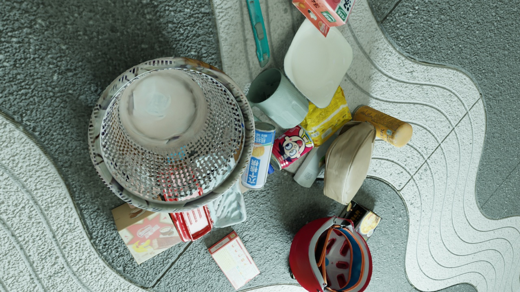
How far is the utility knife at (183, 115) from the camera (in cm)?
71.0
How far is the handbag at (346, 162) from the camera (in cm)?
88.6
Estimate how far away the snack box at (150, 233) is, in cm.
72.8
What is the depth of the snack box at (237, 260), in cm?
91.7
